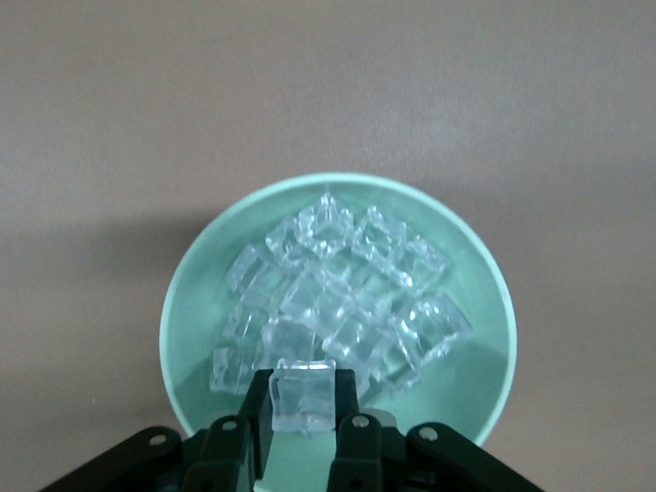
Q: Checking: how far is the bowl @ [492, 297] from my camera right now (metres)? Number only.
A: 0.150
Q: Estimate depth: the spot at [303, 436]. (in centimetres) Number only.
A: 17.6
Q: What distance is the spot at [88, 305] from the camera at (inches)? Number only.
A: 8.0
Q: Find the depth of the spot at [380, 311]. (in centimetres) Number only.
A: 17.4
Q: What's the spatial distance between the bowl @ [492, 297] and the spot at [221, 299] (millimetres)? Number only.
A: 111
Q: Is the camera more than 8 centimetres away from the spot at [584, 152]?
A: Yes
